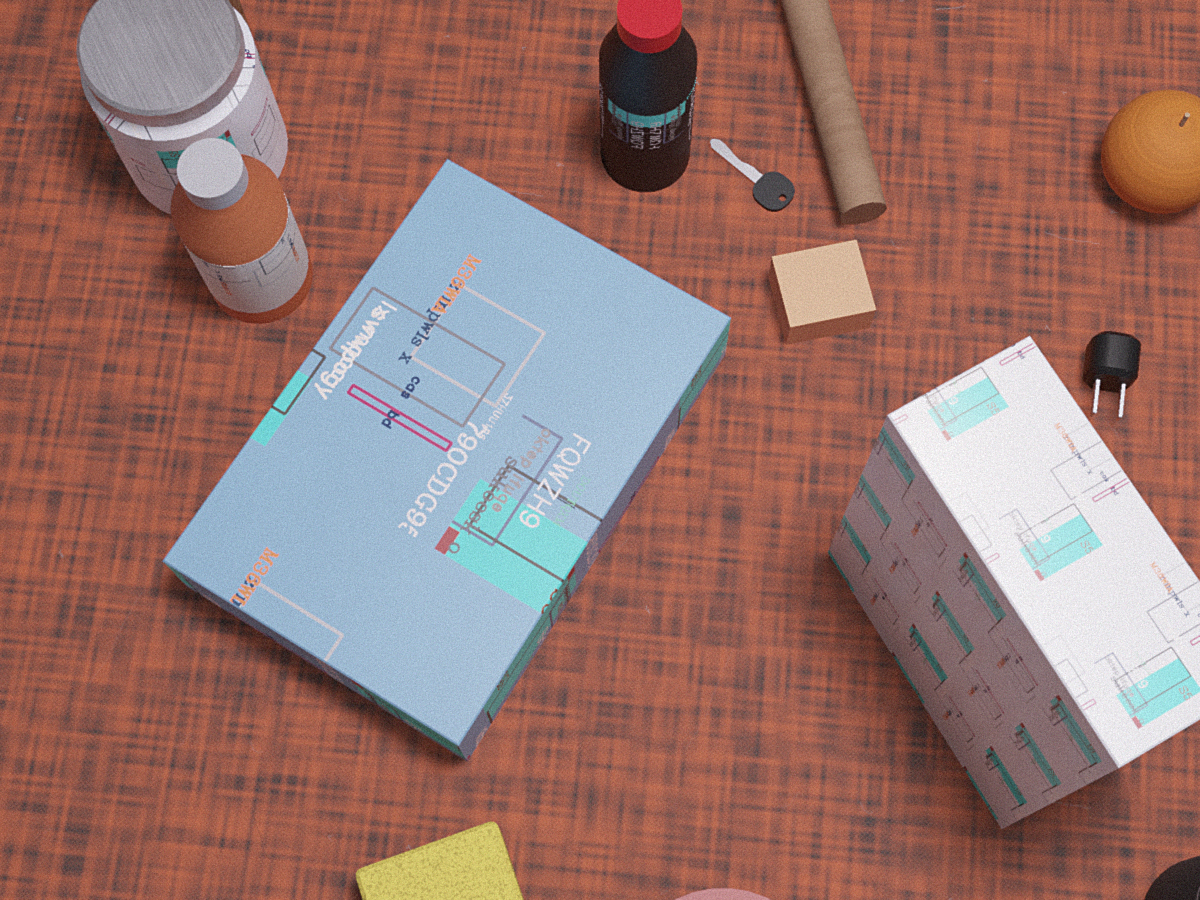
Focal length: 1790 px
**Estimate how far from the lens the bottle @ column 647, row 95 is. (in cm) No need to be exact. Tell me briefly.**
About 85 cm from the camera.

**i need the depth for the block @ column 821, row 292
(in cm) No need to be exact. Tell me briefly.**
Close to 90 cm.

**Give me the range from the camera to the key @ column 763, row 184. (in cm) No need to be exact. Tell me briefly.**
About 94 cm from the camera.

**Depth of the plug @ column 1111, row 365 from the viewer, in cm? No need to be exact. Answer in a sentence.**
It's about 88 cm away.

**How far would I have to move to get from the key @ column 763, row 184 to the block @ column 821, row 292 in a straight line, in cm? No need to be exact. Tell me briefly.**
8 cm or so.

